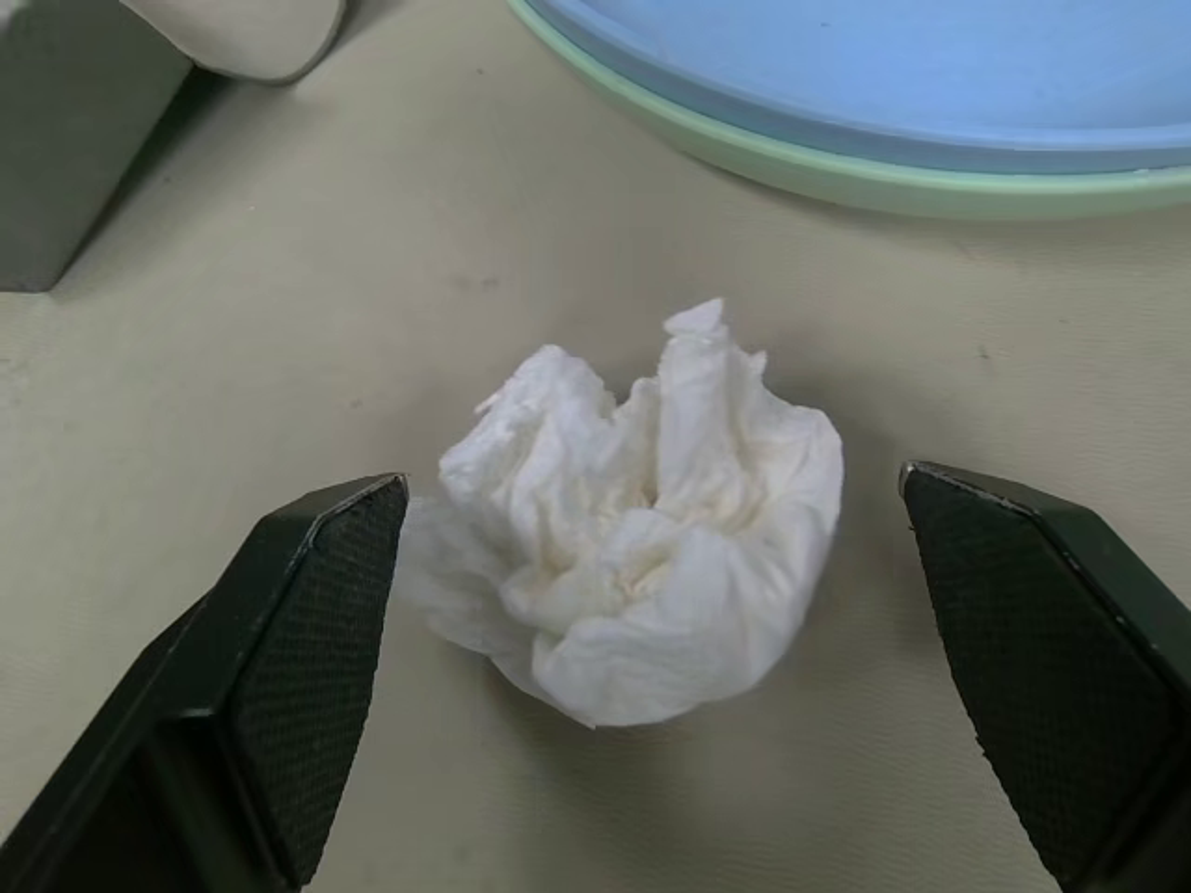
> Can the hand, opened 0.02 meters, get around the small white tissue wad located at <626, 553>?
no
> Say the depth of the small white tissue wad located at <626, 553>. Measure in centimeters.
~8.2 centimeters
